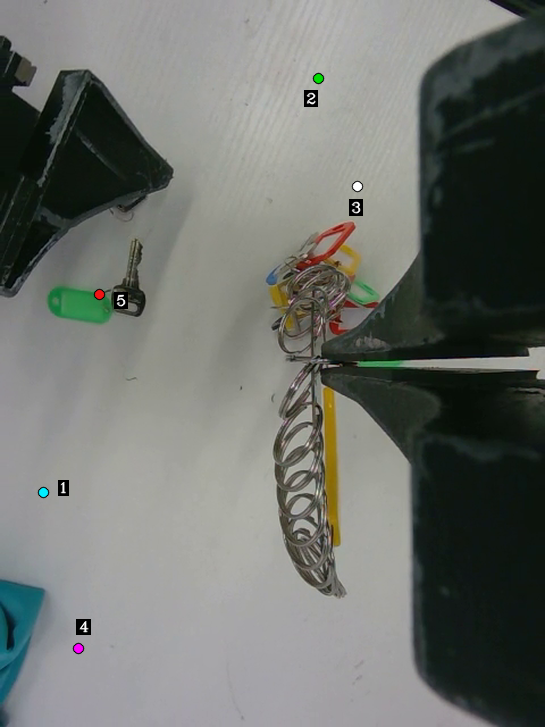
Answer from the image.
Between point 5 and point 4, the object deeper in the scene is point 4.
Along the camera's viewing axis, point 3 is 27.4 cm out.
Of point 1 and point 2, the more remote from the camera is point 1.
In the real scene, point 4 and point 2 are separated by 48.3 cm, point to point.
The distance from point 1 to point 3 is 32.8 cm.
